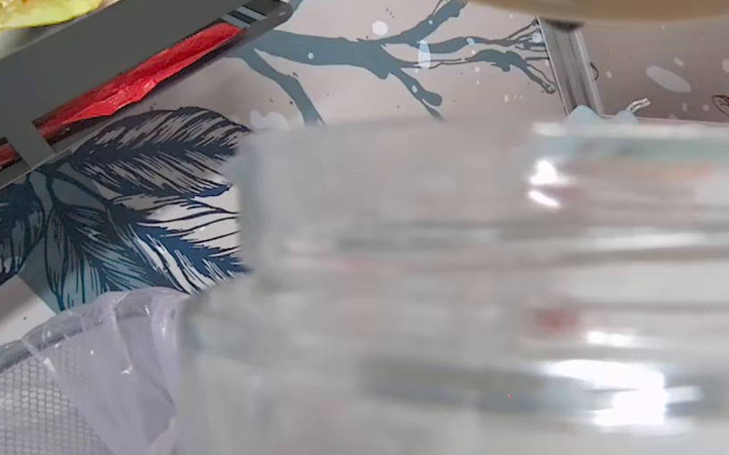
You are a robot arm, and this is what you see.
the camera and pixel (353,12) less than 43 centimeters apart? No
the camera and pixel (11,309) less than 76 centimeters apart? Yes
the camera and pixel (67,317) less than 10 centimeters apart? No
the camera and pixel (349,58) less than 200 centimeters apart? Yes
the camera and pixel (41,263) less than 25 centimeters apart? No
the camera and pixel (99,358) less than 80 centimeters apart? Yes
